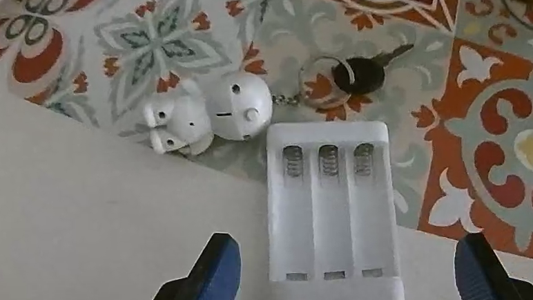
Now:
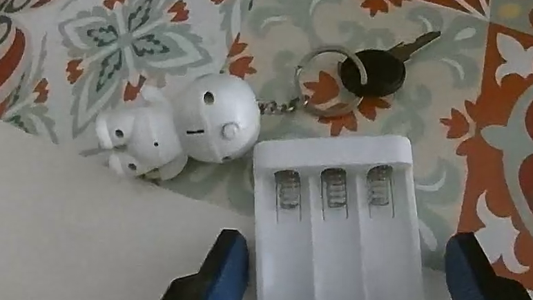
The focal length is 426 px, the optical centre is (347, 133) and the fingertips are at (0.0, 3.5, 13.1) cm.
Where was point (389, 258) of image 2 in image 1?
[370, 216]
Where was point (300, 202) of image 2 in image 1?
[302, 171]
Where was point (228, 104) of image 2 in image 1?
[251, 94]
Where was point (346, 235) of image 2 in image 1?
[338, 198]
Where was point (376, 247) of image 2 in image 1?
[361, 207]
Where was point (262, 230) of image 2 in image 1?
[273, 192]
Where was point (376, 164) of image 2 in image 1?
[362, 142]
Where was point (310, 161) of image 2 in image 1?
[311, 139]
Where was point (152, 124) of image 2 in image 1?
[189, 107]
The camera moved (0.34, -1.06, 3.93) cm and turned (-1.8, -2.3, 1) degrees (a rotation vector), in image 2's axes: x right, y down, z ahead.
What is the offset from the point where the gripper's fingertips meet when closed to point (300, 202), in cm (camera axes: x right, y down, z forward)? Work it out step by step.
Same point in image 1: (302, 171)
Lens distortion: small
With the camera's turn undone = (302, 171) rotated by (1.8, 2.3, -1) degrees = (320, 158)
Parallax in y = 158 - 202 = -44 px
Pixels from centre = 158 - 133 = 25 px
Depth = (focal length × move down - pixels from centre × move ahead) / parallax = (426 × (-1.06) - 25 × 3.93) / (-44) = (-451.56 - 98.25) / (-44) = -549.81 / (-44) = 12.5 cm
Right of the camera = (x - centre x) × depth / focal length = (300 - 347) × 12.5 / 426 = -1.4 cm
Down from the camera = (y - centre y) × depth / focal length = (202 - 133) × 12.5 / 426 = 2.0 cm
From the fingertips = (right, down, depth) - fingertips = (-1.4, 2.0, 12.5) - (0.0, 3.5, 13.1) = (-1.4, -1.5, -0.6) cm
Between the fingers? maybe
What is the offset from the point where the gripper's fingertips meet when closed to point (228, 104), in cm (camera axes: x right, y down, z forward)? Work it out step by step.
Same point in image 1: (251, 94)
Lens distortion: small
With the camera's turn undone = (251, 94) rotated by (1.8, 2.3, -1) degrees = (268, 82)
Parallax in x = 268 - 228 = 40 px
Pixels from centre = 268 - 347 = -79 px
Depth = (focal length × move right - pixels from centre × move ahead) / parallax = (426 × 0.34 - (-79) × 3.93) / 40 = (144.84 - (-310.47)) / 40 = 455.31 / 40 = 11.4 cm
Right of the camera = (x - centre x) × depth / focal length = (228 - 347) × 11.4 / 426 = -3.2 cm
Down from the camera = (y - centre y) × depth / focal length = (104 - 133) × 11.4 / 426 = -0.8 cm
From the fingertips = (right, down, depth) - fingertips = (-3.2, -0.8, 11.4) - (0.0, 3.5, 13.1) = (-3.2, -4.3, -1.7) cm
Between the fingers? no
